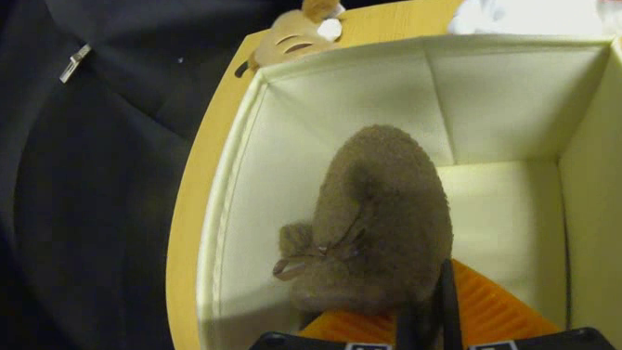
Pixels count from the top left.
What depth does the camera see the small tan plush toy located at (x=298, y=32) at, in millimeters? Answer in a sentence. In this image, the depth of the small tan plush toy located at (x=298, y=32) is roughly 368 mm.
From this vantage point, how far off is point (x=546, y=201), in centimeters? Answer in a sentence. The camera sees point (x=546, y=201) at a depth of 19.8 cm.
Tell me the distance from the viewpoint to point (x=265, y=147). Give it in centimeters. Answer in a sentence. The depth of point (x=265, y=147) is 18.1 cm.
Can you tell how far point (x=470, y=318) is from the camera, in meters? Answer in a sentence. Point (x=470, y=318) has a depth from the camera of 0.085 m.
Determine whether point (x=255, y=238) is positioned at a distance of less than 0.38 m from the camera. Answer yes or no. Yes
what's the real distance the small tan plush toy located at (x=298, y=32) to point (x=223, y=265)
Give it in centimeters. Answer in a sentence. The estimated distance from point (x=223, y=265) to the small tan plush toy located at (x=298, y=32) is 34.4 cm.
